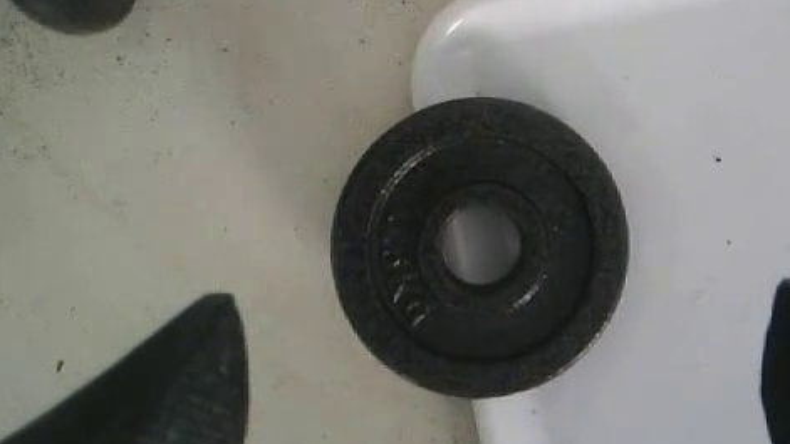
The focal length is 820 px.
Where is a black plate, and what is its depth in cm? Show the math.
Position in the image: (478, 247)
Opposite edges: (374, 352), (584, 142)
Span in the image = sqrt((584 - 374)^2 + (352 - 142)^2) = 297 px
Physical span: about 8.9 cm
Distance from the camera = focal length * physical span / span in the image = 820 * 8.9 / 297 = 24.6 cm
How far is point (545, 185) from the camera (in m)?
0.254
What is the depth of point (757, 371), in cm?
26.7
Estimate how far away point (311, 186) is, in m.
0.278
